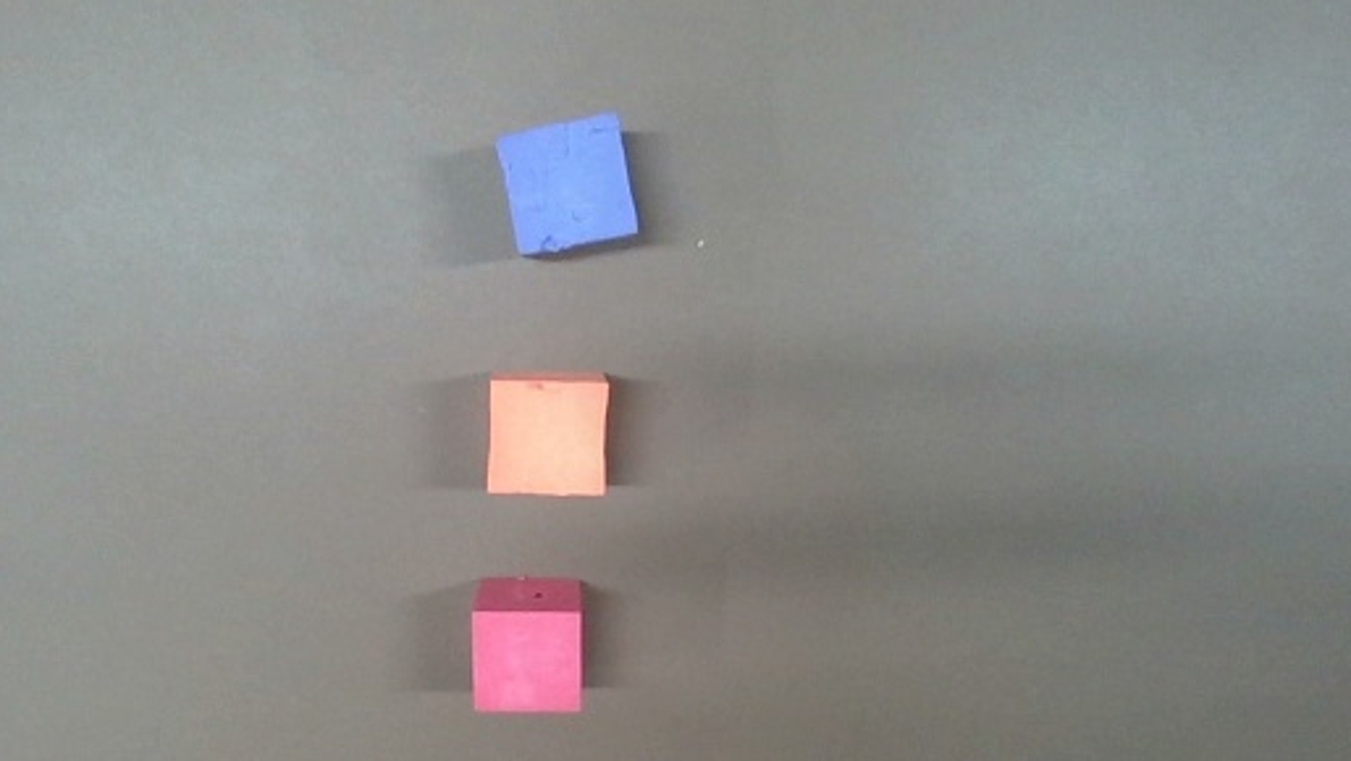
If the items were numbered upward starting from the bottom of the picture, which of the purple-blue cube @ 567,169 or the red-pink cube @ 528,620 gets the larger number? the purple-blue cube
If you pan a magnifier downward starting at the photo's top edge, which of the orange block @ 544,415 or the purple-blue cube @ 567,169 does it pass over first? the purple-blue cube
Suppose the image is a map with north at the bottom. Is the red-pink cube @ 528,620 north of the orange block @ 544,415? yes
